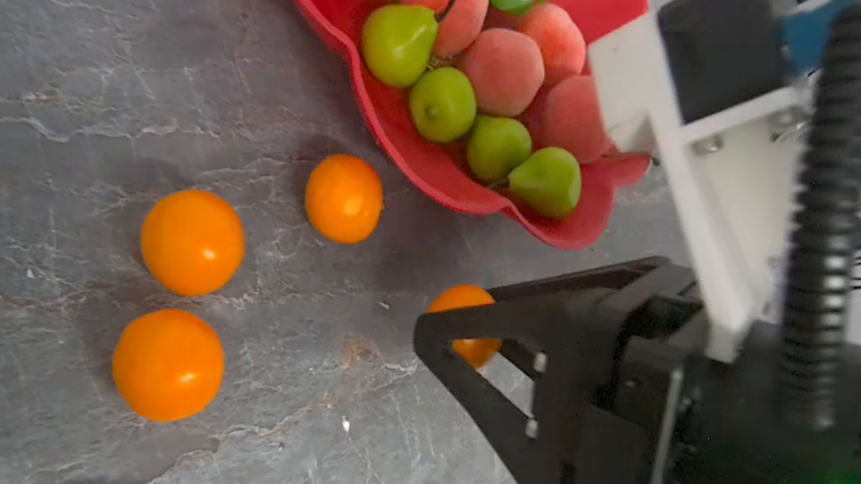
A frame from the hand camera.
Would you mind estimating how wide the tangerine is? [centimetres]
3.2 centimetres
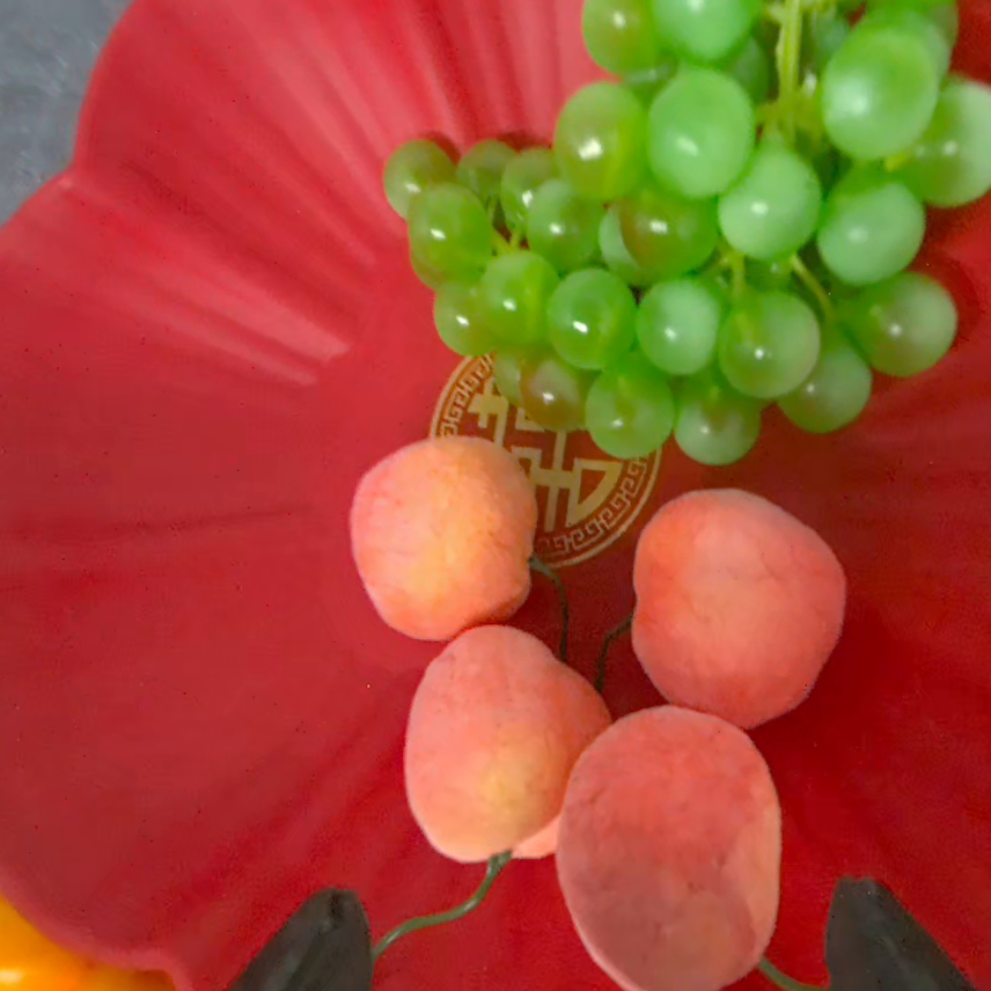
Would you mind estimating how wide one of the green grapes is? [centimetres]
1.7 centimetres
